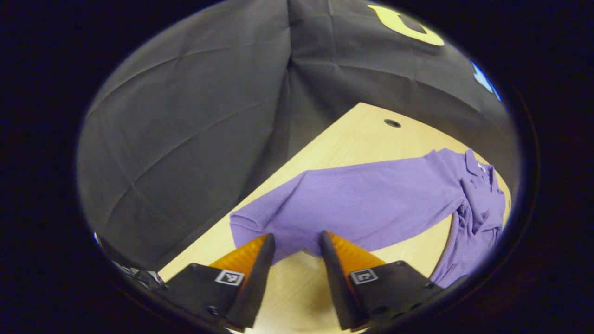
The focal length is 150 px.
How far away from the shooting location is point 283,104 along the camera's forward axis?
81.9 centimetres

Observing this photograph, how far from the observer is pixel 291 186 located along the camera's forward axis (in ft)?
0.644

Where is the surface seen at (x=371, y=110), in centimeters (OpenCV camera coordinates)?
(27.7, -25.1, 45.5)

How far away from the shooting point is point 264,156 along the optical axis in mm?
871

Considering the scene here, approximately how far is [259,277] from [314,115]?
0.862 metres

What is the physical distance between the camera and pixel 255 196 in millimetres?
191

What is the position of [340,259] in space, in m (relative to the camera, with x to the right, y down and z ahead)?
(0.032, 0.073, 0.086)

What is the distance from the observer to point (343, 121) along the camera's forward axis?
0.367 m

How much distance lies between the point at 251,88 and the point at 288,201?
66.3 centimetres

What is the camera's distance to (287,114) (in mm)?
886

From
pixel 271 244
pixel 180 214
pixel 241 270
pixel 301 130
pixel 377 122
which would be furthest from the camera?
pixel 301 130

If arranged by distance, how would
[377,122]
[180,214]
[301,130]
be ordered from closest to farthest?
[377,122] < [180,214] < [301,130]

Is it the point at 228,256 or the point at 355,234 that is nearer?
the point at 228,256

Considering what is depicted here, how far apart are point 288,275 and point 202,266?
90 mm

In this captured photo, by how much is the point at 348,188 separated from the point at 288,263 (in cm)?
13.3

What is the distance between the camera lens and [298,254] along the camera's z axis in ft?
0.436

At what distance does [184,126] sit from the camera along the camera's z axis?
0.431 meters

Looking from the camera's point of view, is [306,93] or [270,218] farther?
[306,93]

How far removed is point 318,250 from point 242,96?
0.702 metres

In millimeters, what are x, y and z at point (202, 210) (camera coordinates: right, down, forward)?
(-482, 234, 621)

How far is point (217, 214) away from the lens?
716 mm

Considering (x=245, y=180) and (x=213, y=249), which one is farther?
(x=245, y=180)

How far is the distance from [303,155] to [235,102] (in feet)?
1.716
